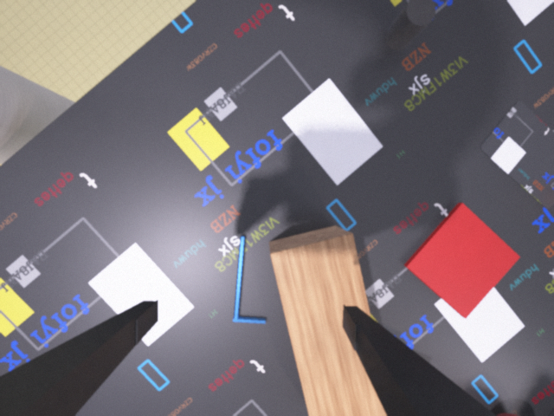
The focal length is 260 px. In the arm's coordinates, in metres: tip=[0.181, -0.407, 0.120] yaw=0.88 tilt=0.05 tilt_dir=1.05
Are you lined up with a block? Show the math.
Block: at (316, 319)
Where the gripper would land: (256, 261)
Offset right in the image ≈ 0.044 m
Offset up in the image ≈ -0.028 m
Image right, in the arm's axes = (cos(yaw), sin(yaw)) = (cos(0.88), sin(0.88)) = (0.637, 0.771)
Image up, in the arm's axes = (-sin(yaw), cos(yaw)) = (-0.771, 0.637)
Move = offset right × image right + offset up × image up = 0.044 × (0.637, 0.771) + (-0.028) × (-0.771, 0.637) = (0.050, 0.016) m
Target = tip + move = (0.181, -0.407) + (0.050, 0.016) = (0.231, -0.391) m
Distance to move = √(0.050² + 0.016²) = 0.052 m
Lined up (within 0.02 m)? 0.052 ≥ 0.02, so no
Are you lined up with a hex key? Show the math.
Hex key: at (239, 288)
Where the gripper would land: (256, 261)
Offset right in the image ≈ -0.013 m
Offset up in the image ≈ -0.022 m
Image right, in the arm's axes = (cos(yaw), sin(yaw)) = (cos(0.88), sin(0.88)) = (0.637, 0.771)
Image up, in the arm's axes = (-sin(yaw), cos(yaw)) = (-0.771, 0.637)
Move = offset right × image right + offset up × image up = -0.013 × (0.637, 0.771) + (-0.022) × (-0.771, 0.637) = (0.009, -0.024) m
Target = tip + move = (0.181, -0.407) + (0.009, -0.024) = (0.190, -0.431) m
Distance to move = √(0.009² + (-0.024)²) = 0.026 m
Lined up (within 0.02 m)? 0.026 ≥ 0.02, so no
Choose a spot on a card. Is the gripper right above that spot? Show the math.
Card: at (525, 152)
Where the gripper would land: (256, 261)
Offset right in the image ≈ 0.233 m
Offset up in the image ≈ 0.102 m
Image right, in the arm's axes = (cos(yaw), sin(yaw)) = (cos(0.88), sin(0.88)) = (0.637, 0.771)
Image up, in the arm's axes = (-sin(yaw), cos(yaw)) = (-0.771, 0.637)
Move = offset right × image right + offset up × image up = 0.233 × (0.637, 0.771) + 0.102 × (-0.771, 0.637) = (0.070, 0.245) m
Target = tip + move = (0.181, -0.407) + (0.070, 0.245) = (0.251, -0.162) m
Distance to move = √(0.070² + 0.245²) = 0.255 m
Lined up (within 0.02 m)? 0.255 ≥ 0.02, so no
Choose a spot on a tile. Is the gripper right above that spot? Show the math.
Tile: at (462, 260)
Where the gripper would land: (256, 261)
Offset right in the image ≈ 0.180 m
Offset up in the image ≈ 0.006 m
Image right, in the arm's axes = (cos(yaw), sin(yaw)) = (cos(0.88), sin(0.88)) = (0.637, 0.771)
Image up, in the arm's axes = (-sin(yaw), cos(yaw)) = (-0.771, 0.637)
Move = offset right × image right + offset up × image up = 0.180 × (0.637, 0.771) + 0.006 × (-0.771, 0.637) = (0.110, 0.143) m
Target = tip + move = (0.181, -0.407) + (0.110, 0.143) = (0.291, -0.264) m
Distance to move = √(0.110² + 0.143²) = 0.180 m
Lined up (within 0.02 m)? 0.180 ≥ 0.02, so no
